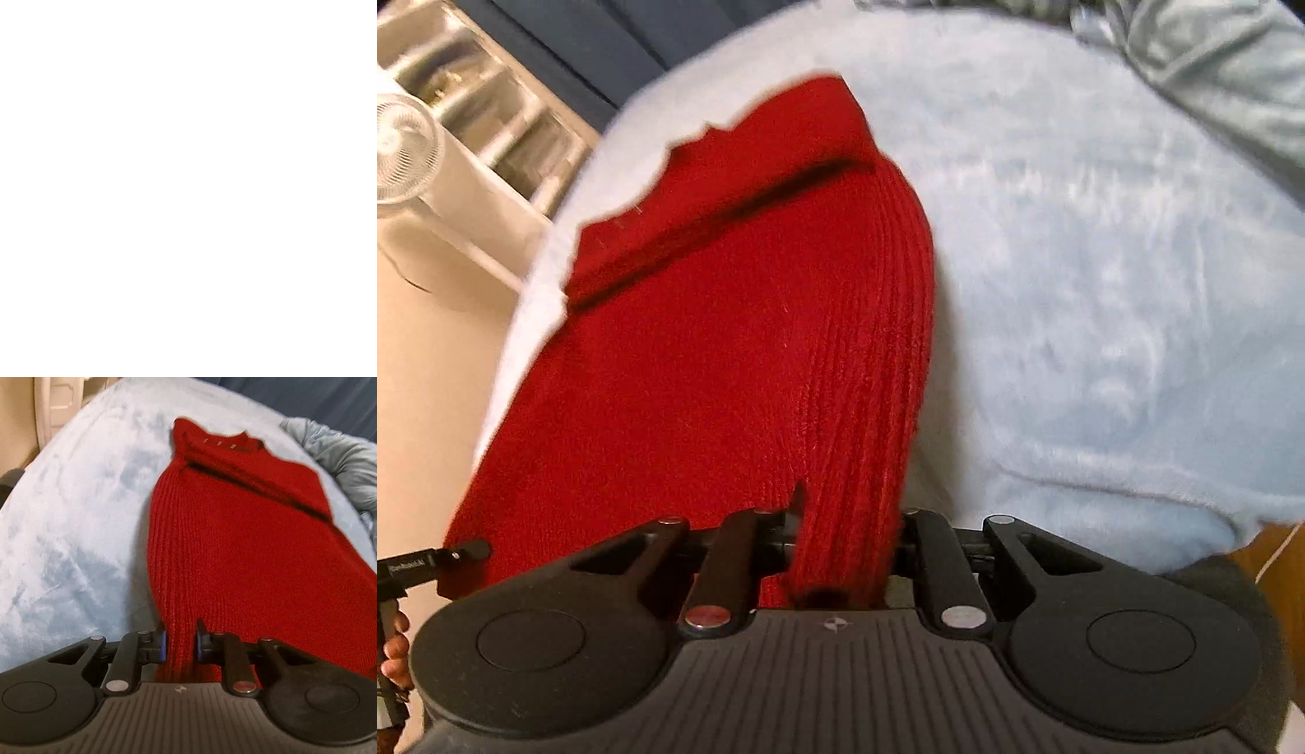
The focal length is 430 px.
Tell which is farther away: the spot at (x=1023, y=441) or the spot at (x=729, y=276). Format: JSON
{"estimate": "spot at (x=729, y=276)"}
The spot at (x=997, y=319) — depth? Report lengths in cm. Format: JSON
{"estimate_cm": 25.1}
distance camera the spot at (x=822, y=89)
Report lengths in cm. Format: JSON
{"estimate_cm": 39.3}
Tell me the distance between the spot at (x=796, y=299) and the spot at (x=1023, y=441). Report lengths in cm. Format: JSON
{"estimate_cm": 18.5}
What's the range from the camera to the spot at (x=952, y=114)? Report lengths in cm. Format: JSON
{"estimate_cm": 35.7}
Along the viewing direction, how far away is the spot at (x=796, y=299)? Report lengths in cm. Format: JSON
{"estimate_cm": 31.2}
